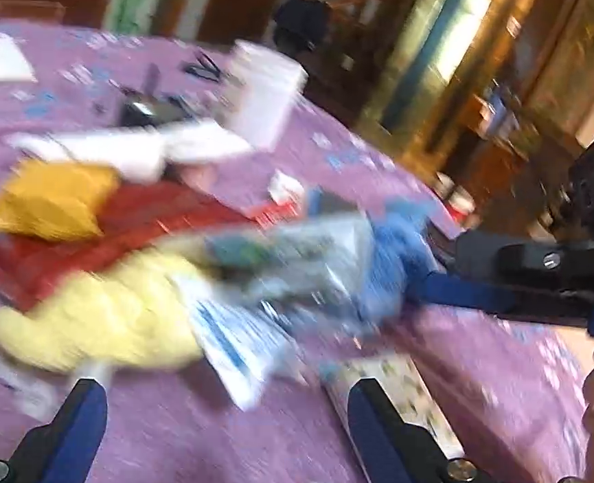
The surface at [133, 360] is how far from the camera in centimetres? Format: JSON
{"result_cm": 15.2}

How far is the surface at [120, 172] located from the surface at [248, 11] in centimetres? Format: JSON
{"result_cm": 504.7}

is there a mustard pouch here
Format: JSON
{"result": true}

